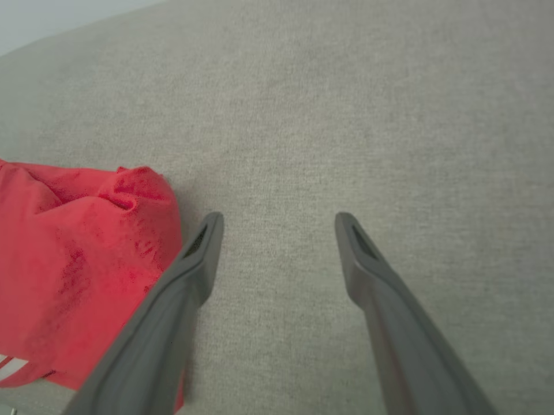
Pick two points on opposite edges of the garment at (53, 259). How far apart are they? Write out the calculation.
Actual span ≈ 15.5 cm
Endpoints: (46, 375), (59, 167)
Span in the image = √((59 − 46)² + (375 − 167)²) = 208 px
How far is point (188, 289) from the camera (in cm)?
7.6
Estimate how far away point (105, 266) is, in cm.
16.8
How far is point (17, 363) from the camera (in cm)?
17.3
